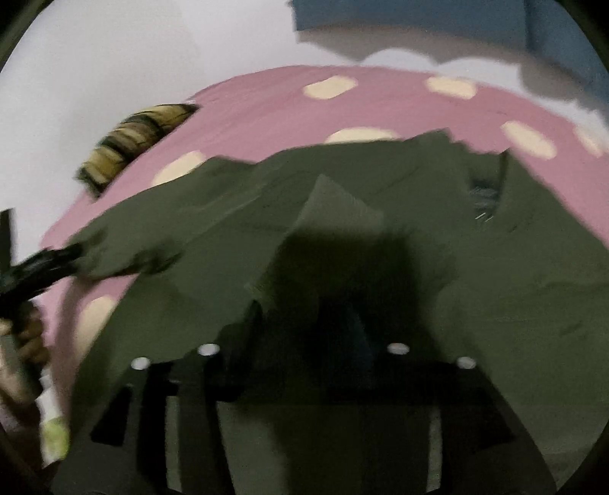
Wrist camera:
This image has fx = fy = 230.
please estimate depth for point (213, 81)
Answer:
approximately 86 centimeters
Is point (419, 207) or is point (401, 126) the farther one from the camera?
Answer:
point (401, 126)
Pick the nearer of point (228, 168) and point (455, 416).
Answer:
point (455, 416)
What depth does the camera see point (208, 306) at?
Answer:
approximately 17 centimeters
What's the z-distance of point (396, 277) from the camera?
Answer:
approximately 15 centimeters
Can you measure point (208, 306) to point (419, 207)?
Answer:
approximately 19 centimeters
